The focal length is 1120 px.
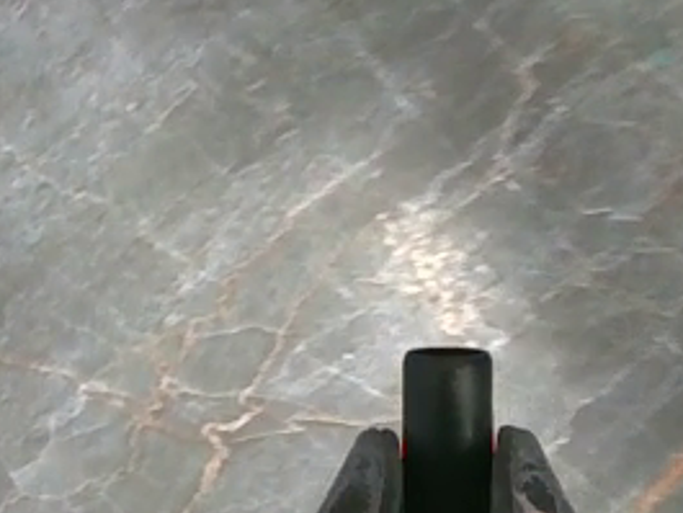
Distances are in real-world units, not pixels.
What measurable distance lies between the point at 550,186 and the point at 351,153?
42 mm

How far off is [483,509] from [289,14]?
13.2cm

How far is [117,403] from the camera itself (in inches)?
9.88

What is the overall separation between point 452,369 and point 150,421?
13.7cm

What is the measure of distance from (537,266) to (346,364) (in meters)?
0.047

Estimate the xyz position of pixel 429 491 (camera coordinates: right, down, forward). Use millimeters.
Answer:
(10, 26, 122)

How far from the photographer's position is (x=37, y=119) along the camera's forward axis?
8.92 inches

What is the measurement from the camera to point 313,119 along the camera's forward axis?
22.6 cm

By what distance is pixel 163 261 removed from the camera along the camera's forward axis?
23.8cm

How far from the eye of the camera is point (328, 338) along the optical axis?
0.245 meters

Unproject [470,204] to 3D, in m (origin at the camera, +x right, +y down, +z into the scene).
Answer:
(0.027, -0.011, 0.233)

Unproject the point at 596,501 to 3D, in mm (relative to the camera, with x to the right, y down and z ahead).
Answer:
(62, 59, 262)

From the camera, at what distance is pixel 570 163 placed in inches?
9.01

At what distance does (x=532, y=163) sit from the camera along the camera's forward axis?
22.9 centimetres

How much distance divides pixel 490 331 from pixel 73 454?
98mm

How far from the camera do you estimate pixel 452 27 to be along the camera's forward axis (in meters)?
0.219

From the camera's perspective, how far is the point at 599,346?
24.6cm

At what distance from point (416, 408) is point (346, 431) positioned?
0.125 m
